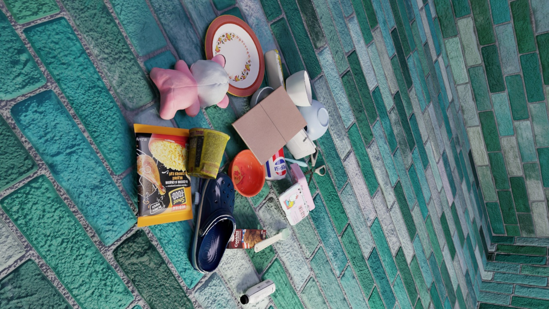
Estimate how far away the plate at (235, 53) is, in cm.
111.3
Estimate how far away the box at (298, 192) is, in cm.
120.9
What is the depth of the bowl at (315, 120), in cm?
134.2
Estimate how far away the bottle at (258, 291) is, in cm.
109.2
